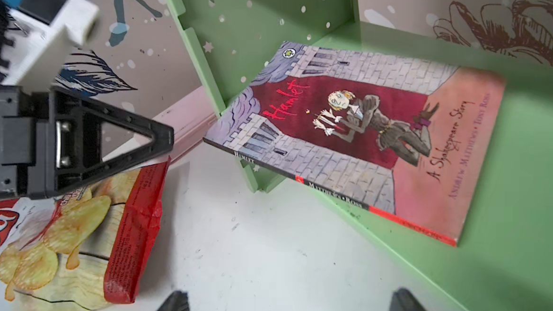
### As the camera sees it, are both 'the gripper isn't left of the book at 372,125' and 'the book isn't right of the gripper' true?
No.

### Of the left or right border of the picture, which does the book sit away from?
Left.

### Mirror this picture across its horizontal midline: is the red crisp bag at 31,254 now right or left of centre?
Left.

